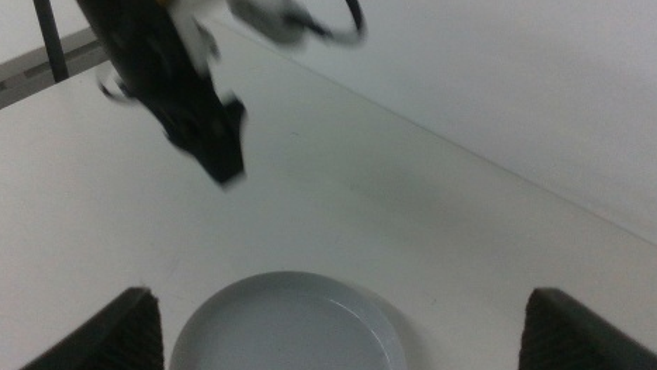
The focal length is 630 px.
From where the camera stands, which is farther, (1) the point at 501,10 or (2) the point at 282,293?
(1) the point at 501,10

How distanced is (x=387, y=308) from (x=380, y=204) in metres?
0.128

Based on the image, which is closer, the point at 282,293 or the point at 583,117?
the point at 282,293

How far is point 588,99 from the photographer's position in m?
0.614

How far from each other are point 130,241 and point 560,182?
448mm

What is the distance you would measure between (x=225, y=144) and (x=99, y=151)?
0.344 metres

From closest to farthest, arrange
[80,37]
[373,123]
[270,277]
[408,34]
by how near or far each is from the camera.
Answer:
[270,277]
[408,34]
[373,123]
[80,37]

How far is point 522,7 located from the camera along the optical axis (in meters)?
0.604

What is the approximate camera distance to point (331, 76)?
824 millimetres

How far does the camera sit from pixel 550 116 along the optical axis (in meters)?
0.651

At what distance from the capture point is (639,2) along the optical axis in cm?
53.3

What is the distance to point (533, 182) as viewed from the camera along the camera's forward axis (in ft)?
2.312

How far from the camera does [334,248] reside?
0.618 metres

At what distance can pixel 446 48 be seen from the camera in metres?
0.685

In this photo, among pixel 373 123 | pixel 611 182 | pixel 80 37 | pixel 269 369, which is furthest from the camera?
pixel 80 37

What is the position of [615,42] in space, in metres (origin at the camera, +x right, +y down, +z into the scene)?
(0.251, -0.125, 0.567)

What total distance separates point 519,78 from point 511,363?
11.06 inches

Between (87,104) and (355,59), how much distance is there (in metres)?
0.332

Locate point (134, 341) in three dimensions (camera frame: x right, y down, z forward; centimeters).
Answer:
(-3.1, 2.5, 10.0)

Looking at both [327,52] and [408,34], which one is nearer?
[408,34]

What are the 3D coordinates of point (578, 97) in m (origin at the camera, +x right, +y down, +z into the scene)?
(0.240, -0.084, 0.620)

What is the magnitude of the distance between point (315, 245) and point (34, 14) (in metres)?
0.600

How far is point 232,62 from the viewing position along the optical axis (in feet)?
2.766
